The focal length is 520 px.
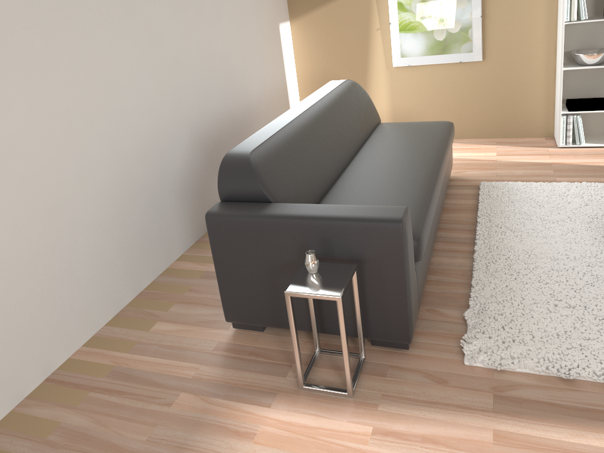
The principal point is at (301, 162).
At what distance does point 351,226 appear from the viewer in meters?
2.12

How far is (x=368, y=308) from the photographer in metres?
2.23

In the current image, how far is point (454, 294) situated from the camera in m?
2.64

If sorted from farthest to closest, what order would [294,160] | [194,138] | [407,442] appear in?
[194,138], [294,160], [407,442]

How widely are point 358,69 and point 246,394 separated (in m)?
3.63

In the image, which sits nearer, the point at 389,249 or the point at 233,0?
the point at 389,249

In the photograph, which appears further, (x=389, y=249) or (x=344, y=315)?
(x=389, y=249)

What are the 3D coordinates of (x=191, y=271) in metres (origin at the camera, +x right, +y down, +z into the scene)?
(-0.68, 0.67, 3.21)

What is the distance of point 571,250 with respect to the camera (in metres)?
2.84

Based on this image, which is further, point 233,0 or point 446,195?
point 233,0

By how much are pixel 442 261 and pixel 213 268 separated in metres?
1.37

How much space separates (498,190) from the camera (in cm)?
370

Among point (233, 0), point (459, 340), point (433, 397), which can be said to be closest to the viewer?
point (433, 397)

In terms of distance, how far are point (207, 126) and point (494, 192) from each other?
210cm

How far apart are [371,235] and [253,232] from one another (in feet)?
1.75

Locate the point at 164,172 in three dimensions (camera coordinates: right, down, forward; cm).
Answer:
(-87, 6, 326)

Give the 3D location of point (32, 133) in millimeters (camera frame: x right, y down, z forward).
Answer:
(-1217, -130, 2346)

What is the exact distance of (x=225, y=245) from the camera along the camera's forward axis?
237 centimetres

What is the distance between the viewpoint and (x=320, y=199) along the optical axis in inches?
109

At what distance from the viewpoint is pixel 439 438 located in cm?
183

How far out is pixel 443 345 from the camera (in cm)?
229

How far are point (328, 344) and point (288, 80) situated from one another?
326cm

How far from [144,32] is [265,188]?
1.37 m
